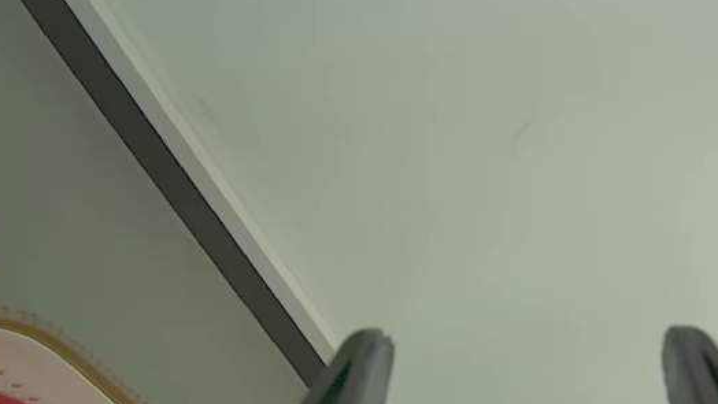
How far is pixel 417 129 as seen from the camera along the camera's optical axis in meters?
0.623

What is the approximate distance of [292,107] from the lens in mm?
653

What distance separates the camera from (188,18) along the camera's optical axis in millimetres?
648

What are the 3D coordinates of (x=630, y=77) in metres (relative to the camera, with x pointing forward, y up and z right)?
(0.541, 0.106, 0.224)

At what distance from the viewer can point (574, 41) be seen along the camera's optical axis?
0.544 m

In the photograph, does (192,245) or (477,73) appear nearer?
(477,73)

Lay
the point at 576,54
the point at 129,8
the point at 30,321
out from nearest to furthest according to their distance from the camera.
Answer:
the point at 30,321
the point at 576,54
the point at 129,8

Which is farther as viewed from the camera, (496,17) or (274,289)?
(274,289)

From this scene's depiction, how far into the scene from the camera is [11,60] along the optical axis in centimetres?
65.5

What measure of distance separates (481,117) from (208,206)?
291 mm

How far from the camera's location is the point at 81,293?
2.028 ft

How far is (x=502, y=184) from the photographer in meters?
0.619

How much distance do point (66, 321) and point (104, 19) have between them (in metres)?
0.266

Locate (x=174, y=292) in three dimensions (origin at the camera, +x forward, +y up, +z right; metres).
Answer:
(0.700, -0.091, -0.175)

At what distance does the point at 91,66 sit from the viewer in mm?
696

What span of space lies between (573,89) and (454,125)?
0.111m

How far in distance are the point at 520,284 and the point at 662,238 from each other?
5.87 inches

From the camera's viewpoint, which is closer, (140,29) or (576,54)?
(576,54)

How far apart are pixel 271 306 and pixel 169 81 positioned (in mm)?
249

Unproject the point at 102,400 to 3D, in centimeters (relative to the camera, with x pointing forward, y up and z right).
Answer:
(43.5, -12.2, -15.4)

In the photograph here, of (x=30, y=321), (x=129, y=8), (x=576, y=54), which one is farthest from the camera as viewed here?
(x=129, y=8)

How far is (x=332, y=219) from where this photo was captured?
2.279ft

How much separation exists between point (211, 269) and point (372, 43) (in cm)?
30.5
